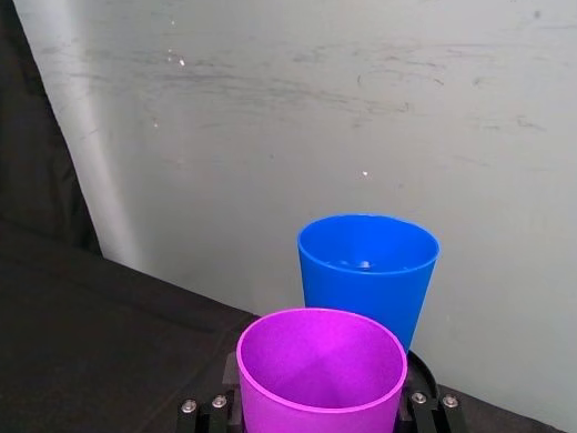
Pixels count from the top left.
pixel (444, 265) z distance from camera	62.0 cm
which nearer pixel (272, 301) vs pixel (154, 289)	Pixel (154, 289)
pixel (111, 121) depth (from camera)	85.3 cm
